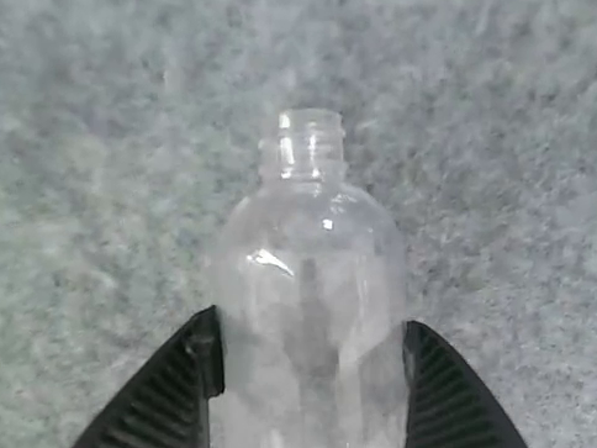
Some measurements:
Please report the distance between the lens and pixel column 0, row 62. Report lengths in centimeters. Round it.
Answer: The camera is 13 centimeters from pixel column 0, row 62.
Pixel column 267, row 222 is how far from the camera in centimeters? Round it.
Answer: Estimated at 13 centimeters.
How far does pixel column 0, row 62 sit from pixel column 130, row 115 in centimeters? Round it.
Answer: Estimated: 3 centimeters.
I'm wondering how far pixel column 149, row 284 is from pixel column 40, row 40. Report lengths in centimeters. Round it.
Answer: 6 centimeters or so.
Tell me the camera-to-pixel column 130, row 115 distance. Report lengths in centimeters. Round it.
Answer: 13 centimeters, roughly.
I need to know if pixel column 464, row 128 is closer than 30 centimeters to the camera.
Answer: yes
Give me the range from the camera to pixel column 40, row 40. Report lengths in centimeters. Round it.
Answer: 13 centimeters, roughly.
